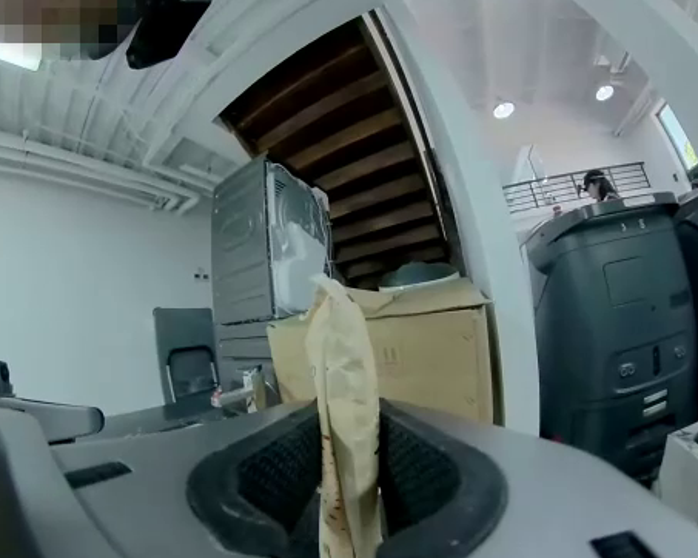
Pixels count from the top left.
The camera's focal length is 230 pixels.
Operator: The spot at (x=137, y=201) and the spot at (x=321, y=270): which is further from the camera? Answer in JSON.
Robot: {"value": "spot at (x=137, y=201)"}
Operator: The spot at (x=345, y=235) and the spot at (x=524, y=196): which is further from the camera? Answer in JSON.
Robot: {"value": "spot at (x=524, y=196)"}
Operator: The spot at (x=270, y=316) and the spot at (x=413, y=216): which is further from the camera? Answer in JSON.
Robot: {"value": "spot at (x=413, y=216)"}
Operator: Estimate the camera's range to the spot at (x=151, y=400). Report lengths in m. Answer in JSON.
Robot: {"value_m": 1.69}
